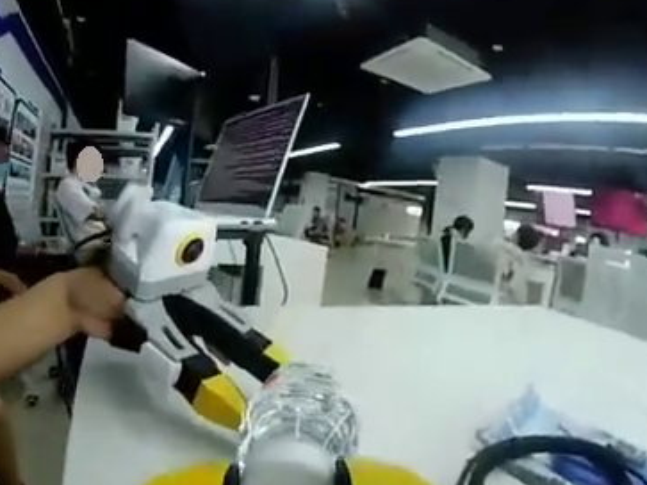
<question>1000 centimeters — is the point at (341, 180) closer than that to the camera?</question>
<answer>yes</answer>
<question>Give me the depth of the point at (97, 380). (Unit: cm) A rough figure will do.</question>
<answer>28 centimeters</answer>
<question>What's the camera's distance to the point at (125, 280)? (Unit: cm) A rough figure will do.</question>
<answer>25 centimeters</answer>
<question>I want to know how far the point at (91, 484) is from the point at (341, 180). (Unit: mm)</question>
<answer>5604 millimeters</answer>
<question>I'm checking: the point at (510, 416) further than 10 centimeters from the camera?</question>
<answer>yes</answer>
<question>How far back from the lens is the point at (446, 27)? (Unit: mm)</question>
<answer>2895 millimeters</answer>
